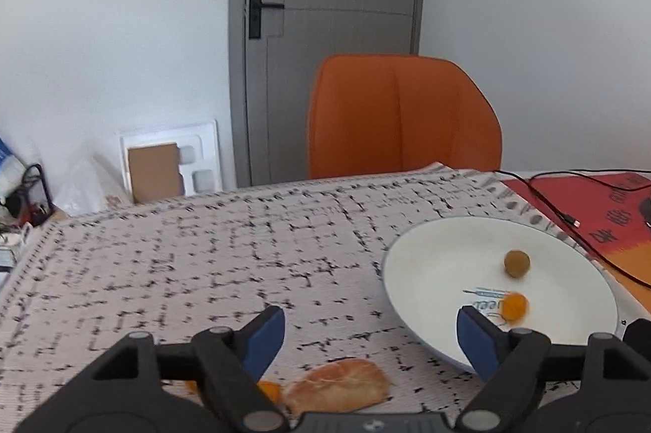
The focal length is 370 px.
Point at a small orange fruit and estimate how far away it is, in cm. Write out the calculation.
Location: (516, 306)
Edge pixels: (503, 320), (523, 295)
Span in pixels = sqrt((523 - 503)^2 + (320 - 295)^2) = 32 px
Physical span: about 2.6 cm
Distance from the camera = focal length * physical span / span in pixels = 370 * 2.6 / 32 = 30.1 cm
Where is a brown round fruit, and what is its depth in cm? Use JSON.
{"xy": [516, 264], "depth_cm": 33.4}
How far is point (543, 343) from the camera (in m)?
0.09
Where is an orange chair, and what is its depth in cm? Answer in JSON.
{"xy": [402, 116], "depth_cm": 81.9}
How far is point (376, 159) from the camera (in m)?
0.79
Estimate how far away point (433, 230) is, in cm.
35.4
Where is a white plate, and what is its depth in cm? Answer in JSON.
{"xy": [451, 251], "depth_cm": 35.4}
